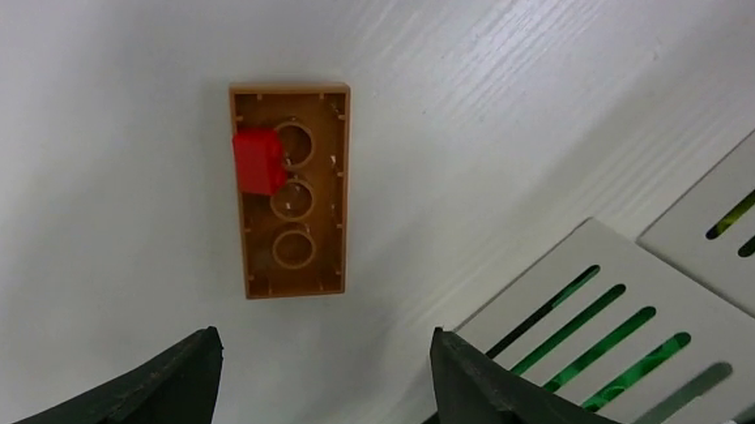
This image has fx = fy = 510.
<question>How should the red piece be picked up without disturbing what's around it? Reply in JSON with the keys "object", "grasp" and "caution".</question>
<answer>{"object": "red piece", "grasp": "pinch it lightly by two opposite sides and lift straight up", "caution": "it sits on the hollow underside of a larger brick, so avoid knocking or dragging that brick"}</answer>
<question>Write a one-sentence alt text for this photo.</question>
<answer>A small red brick rests on an upturned orange-brown toy brick on a white surface, with slotted white containers at the lower right.</answer>
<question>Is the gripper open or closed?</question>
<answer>Open, holding nothing</answer>
